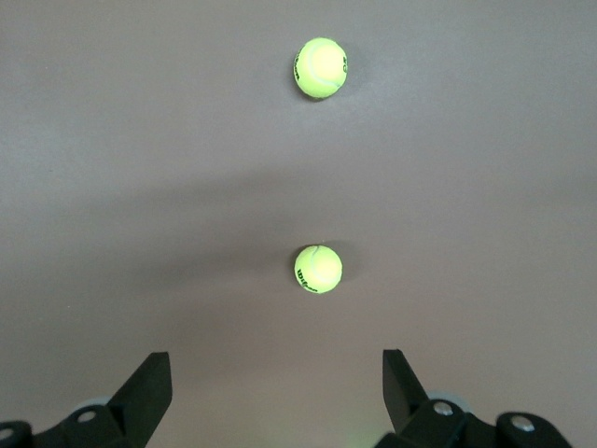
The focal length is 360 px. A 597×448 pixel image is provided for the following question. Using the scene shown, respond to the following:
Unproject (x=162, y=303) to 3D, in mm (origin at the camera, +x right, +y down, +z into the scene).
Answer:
(-217, 123, 565)

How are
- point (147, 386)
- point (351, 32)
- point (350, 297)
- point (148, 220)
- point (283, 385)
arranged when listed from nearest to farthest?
point (147, 386), point (351, 32), point (148, 220), point (350, 297), point (283, 385)

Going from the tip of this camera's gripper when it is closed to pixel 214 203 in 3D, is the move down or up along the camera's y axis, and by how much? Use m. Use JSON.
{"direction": "up", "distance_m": 0.091}

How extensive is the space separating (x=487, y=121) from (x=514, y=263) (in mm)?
224

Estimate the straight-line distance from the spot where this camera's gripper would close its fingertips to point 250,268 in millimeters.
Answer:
395

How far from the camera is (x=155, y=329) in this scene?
57.7 cm

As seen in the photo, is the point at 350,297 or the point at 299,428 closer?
the point at 350,297

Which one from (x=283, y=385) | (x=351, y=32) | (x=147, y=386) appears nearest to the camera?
(x=147, y=386)

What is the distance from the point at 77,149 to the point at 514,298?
69.5 cm

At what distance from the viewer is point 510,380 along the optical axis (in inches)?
24.30

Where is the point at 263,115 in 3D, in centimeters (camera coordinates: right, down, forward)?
(-5.1, -15.1, 49.3)

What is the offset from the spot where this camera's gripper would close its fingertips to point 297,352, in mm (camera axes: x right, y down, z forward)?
(5, 149, 430)

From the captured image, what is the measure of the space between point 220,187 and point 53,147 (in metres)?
0.236

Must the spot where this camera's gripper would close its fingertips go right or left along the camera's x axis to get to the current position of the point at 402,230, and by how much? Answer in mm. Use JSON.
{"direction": "right", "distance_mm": 163}

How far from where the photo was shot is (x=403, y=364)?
0.133 m

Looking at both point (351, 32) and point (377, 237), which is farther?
point (377, 237)

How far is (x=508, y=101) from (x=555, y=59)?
77mm

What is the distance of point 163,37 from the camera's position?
1.525ft

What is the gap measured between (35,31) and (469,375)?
0.822 meters

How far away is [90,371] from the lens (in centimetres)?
59.5

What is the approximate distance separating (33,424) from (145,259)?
377 millimetres

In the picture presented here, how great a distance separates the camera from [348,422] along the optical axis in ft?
2.081

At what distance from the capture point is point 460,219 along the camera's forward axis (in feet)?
1.764

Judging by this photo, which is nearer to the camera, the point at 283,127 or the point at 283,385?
the point at 283,127

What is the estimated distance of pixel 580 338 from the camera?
597 millimetres

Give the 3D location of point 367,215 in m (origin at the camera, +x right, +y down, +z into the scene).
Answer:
(0.099, -0.015, 0.534)

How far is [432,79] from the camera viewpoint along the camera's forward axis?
484 millimetres
